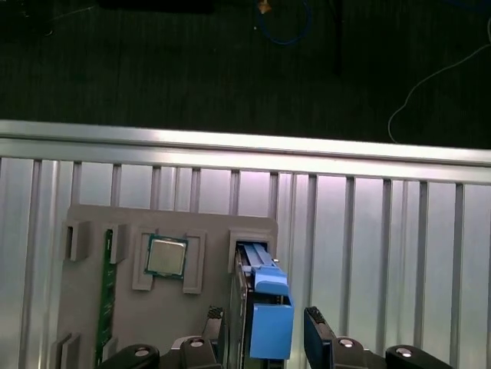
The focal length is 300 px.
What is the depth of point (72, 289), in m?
0.293
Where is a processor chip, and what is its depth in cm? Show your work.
Position in the image: (166, 260)
Endpoints: (163, 276), (168, 237)
Size in pixels = sqrt((168 - 163)**2 + (276 - 237)**2) = 39 px
Physical size ~ 3.7 cm
Distance from the camera = focal length * physical size / size in pixels = 300 * 3.7 / 39 = 28.5 cm
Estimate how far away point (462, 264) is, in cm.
31.7
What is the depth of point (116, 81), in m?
1.121
